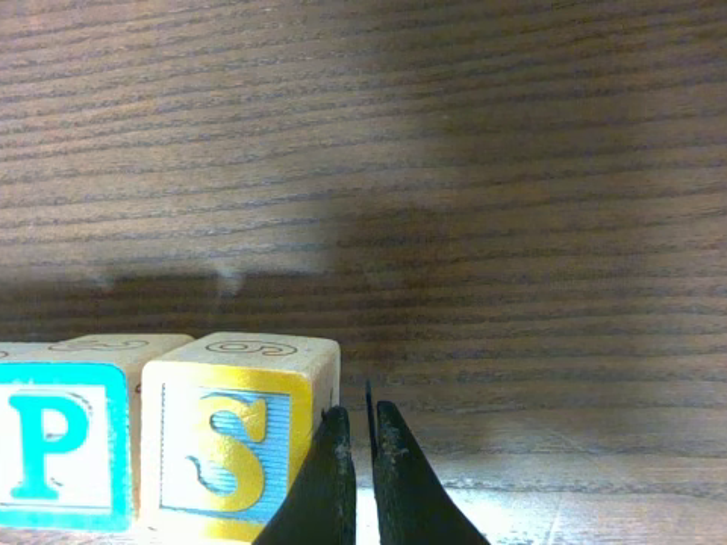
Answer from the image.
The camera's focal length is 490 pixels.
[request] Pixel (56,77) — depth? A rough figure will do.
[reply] ~11 cm
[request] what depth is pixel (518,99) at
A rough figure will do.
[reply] ~10 cm
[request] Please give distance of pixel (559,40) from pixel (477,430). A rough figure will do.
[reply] ~8 cm
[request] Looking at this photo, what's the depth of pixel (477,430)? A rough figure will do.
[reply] ~11 cm
